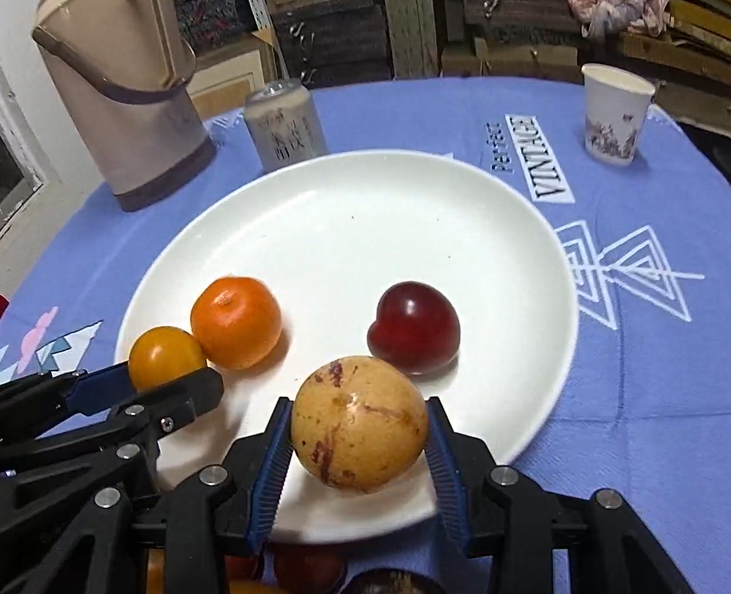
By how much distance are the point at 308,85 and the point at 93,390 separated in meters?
1.374

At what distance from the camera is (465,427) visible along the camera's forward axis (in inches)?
5.61

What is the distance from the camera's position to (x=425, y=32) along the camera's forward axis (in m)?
0.973

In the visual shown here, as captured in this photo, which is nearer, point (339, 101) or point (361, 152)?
point (361, 152)

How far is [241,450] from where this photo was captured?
0.087 metres

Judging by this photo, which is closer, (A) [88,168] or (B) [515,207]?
(B) [515,207]

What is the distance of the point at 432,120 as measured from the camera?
0.363 metres

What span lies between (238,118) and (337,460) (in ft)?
1.803

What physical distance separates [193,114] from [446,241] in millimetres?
378

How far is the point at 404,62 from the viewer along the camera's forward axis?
3.539ft

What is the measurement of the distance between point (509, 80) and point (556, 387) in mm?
489

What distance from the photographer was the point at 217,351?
0.161 m

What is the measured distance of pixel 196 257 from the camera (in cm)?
24.1

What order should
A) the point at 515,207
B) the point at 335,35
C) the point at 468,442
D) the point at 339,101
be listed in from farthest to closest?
the point at 335,35, the point at 339,101, the point at 515,207, the point at 468,442

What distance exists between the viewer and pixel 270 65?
1073 millimetres

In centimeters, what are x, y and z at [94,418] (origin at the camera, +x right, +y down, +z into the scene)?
(-18.7, 8.1, 18.7)

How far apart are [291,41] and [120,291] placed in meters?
1.214

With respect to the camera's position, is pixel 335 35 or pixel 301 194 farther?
pixel 335 35

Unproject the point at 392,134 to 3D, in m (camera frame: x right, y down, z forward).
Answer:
(0.028, -0.172, 0.354)

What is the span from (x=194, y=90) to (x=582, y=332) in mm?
1488

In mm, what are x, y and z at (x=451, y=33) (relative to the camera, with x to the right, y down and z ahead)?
(371, -1140, 1226)

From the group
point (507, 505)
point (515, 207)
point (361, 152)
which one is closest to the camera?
point (507, 505)

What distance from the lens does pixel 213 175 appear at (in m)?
0.383
